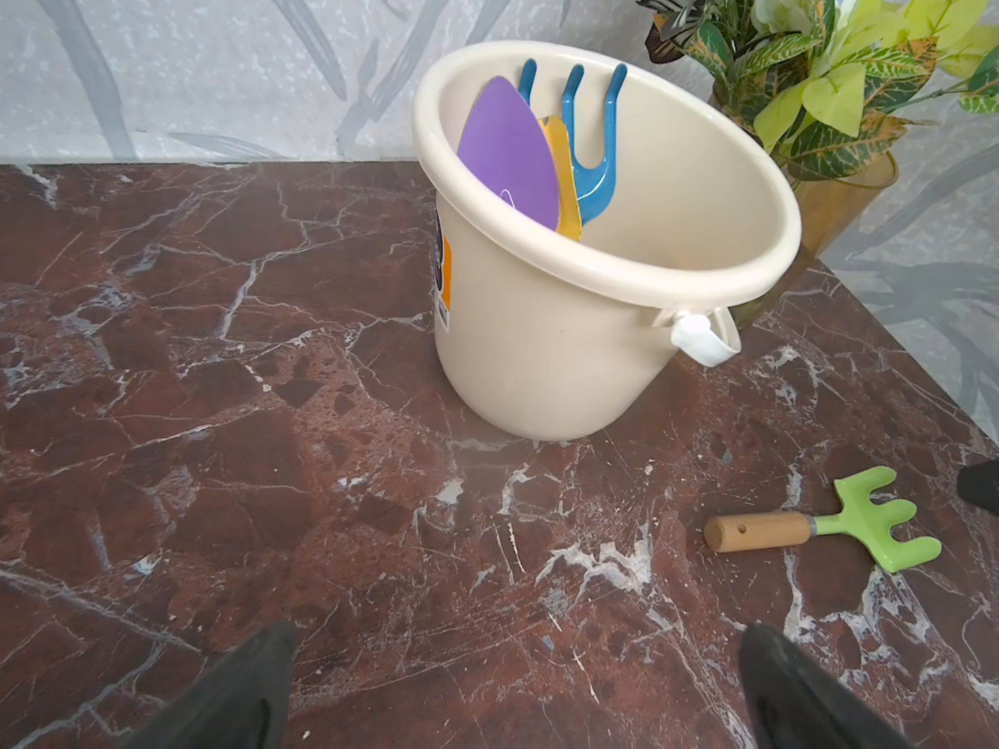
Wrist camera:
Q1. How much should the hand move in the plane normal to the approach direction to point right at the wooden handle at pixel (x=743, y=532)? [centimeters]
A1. right 16.2 centimetres / down 14.0 centimetres

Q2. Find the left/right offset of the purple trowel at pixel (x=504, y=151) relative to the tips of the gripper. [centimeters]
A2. left 0.5 centimetres

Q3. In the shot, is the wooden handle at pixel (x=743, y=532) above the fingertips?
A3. yes

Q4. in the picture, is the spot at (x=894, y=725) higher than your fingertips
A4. no

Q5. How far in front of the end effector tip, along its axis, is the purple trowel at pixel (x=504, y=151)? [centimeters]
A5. 26.5 centimetres

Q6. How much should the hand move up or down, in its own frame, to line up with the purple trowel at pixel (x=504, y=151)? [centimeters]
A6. up 8.4 centimetres

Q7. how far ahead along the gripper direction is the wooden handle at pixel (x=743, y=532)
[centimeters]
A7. 18.1 centimetres

